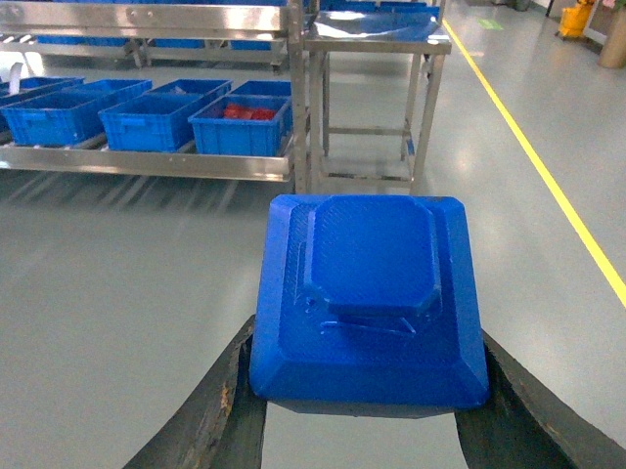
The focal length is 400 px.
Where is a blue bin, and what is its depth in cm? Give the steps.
Pixel: (220, 136)
Opposite edges: (192, 123), (286, 127)
Size in pixels = sqrt((286 - 192)^2 + (127 - 123)^2) = 94 px
Actual size ≈ 40.2 cm
Depth = focal length * actual size / size in pixels = 400 * 40.2 / 94 = 171.1 cm
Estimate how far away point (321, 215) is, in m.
0.081
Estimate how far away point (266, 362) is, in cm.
7.3
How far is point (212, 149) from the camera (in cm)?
164.3
